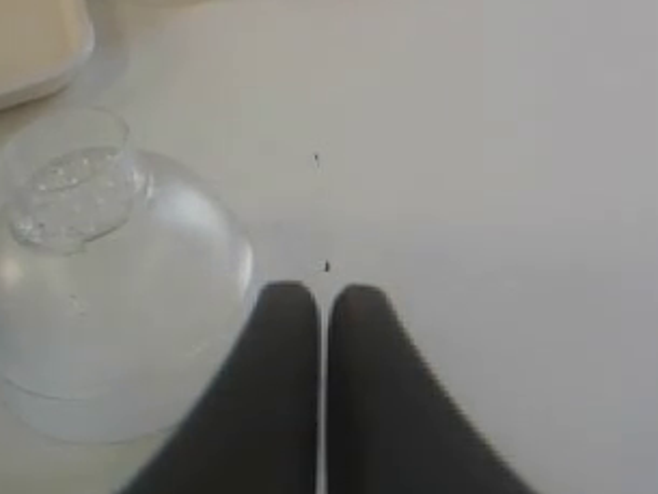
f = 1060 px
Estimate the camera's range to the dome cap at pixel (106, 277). around 30.3 centimeters
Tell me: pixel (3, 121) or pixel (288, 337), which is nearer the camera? pixel (288, 337)
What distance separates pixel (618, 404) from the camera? around 30.8 centimeters
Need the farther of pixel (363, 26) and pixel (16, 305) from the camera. pixel (363, 26)
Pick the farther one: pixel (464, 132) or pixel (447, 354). pixel (464, 132)
